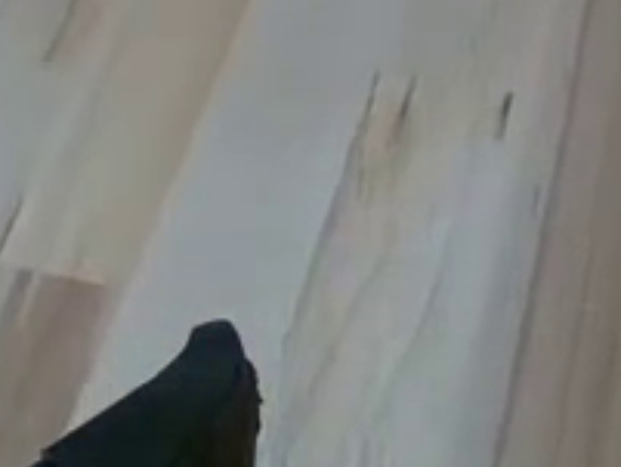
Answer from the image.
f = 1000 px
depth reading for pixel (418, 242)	9.8 inches.
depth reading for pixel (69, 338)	9.9 inches.
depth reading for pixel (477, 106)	10.5 inches.
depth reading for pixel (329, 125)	10.6 inches.
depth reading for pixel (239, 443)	3.7 inches.
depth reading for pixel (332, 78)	10.9 inches.
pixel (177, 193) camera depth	10.5 inches.
